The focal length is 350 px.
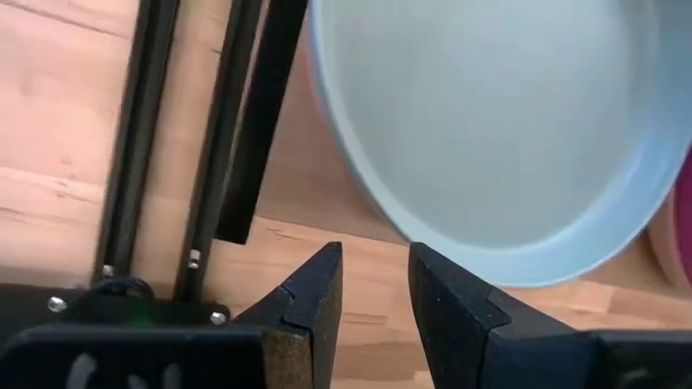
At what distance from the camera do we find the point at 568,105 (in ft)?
0.57

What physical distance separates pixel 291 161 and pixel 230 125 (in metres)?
0.14

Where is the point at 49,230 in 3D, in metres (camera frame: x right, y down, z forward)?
(-0.213, 0.024, 0.247)

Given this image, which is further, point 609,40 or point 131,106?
point 131,106

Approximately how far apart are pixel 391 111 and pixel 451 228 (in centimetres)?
5.9

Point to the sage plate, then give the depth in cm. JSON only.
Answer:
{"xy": [508, 130], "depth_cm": 16.8}

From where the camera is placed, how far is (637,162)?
0.566ft

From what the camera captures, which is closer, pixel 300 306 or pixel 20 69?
pixel 300 306

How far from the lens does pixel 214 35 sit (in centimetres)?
25.9

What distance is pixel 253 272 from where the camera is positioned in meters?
0.30

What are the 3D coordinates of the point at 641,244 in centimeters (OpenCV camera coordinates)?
(17.8, 2.9, 21.1)

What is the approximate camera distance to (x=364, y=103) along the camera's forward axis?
5.65 inches

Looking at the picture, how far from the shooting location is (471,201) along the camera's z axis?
16.4 cm

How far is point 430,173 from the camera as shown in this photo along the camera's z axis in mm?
158

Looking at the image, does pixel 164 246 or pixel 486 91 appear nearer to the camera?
pixel 486 91

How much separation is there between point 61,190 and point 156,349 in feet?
0.93

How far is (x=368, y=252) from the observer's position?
0.33 meters

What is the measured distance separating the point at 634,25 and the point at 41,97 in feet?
1.18
